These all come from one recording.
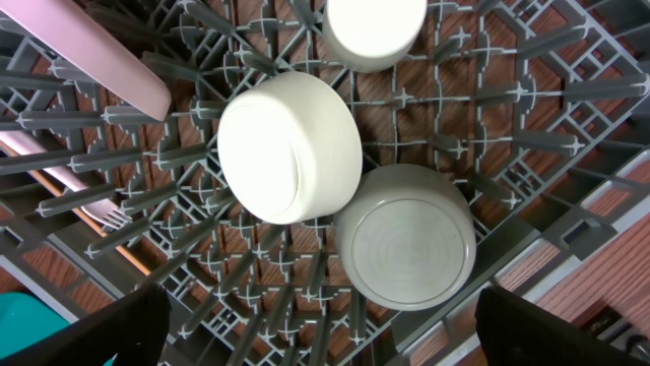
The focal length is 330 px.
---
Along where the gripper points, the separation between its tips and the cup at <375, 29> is 14.3 centimetres.
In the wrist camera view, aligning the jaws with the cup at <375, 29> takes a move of 3.1 centimetres to the right and 7.2 centimetres up.
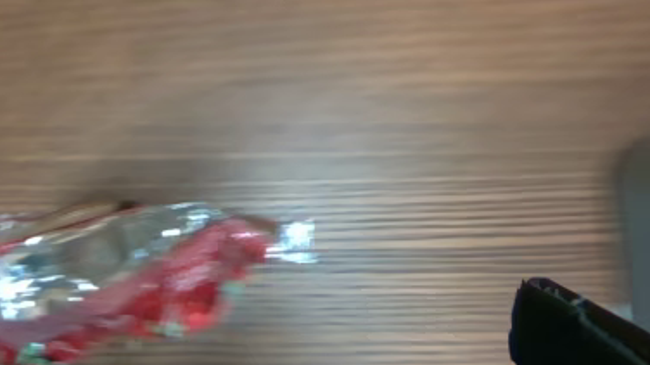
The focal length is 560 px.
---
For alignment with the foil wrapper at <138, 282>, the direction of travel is left.
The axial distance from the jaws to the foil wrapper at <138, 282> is 12.3 centimetres.
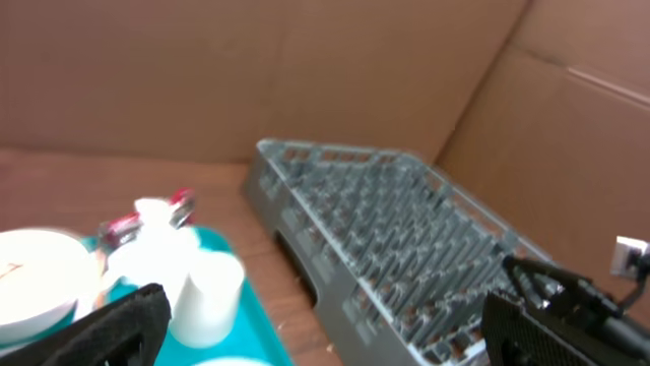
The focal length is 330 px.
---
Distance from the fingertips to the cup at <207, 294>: 28.7 centimetres.
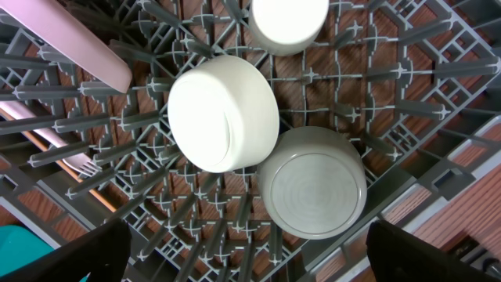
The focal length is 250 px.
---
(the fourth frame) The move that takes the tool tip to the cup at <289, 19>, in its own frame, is 3.0 centimetres to the right, 7.5 centimetres up and 14.3 centimetres forward.
